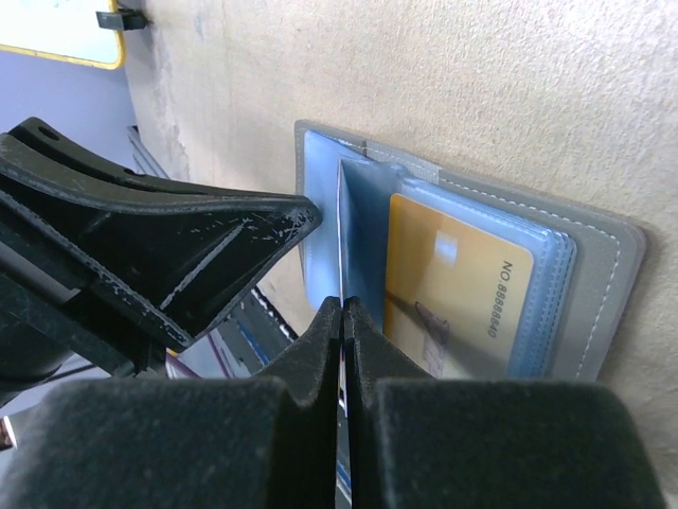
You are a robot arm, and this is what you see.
1. Reading the scene left to right like a line of text, which comes first, the dark card at [339, 213] or the gold card at [445, 286]?
The dark card.
2. With pixel x growing to the right, is the x of the dark card at [339, 213] minus the x of the gold card at [445, 286] positive or negative?
Negative.
